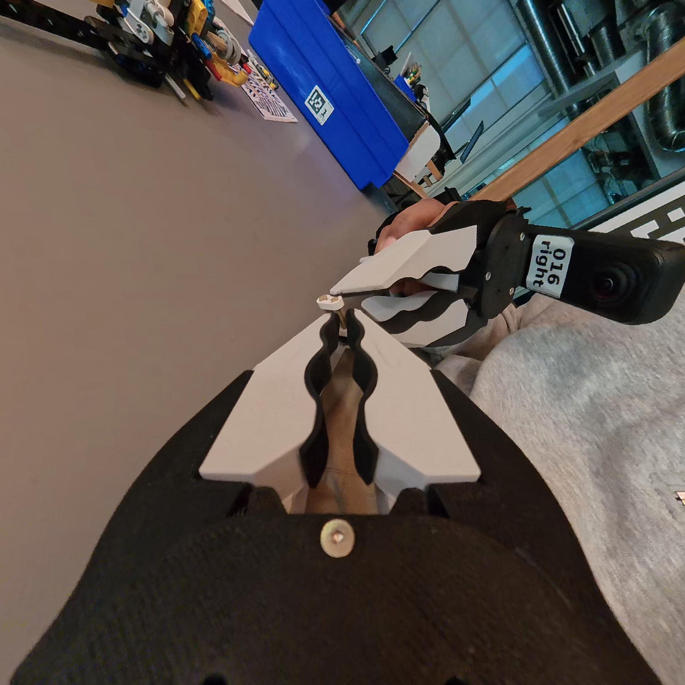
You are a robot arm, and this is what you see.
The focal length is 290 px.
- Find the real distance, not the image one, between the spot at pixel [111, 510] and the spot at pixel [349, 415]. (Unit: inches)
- 5.6 inches
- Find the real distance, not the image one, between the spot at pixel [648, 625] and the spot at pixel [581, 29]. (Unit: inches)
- 234.6 inches
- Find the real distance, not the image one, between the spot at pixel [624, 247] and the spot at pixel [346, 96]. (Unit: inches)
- 17.3 inches
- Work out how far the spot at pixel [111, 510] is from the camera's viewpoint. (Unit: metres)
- 0.095 metres
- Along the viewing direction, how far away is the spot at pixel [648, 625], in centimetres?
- 12.6 centimetres
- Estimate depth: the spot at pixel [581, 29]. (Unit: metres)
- 3.545 metres
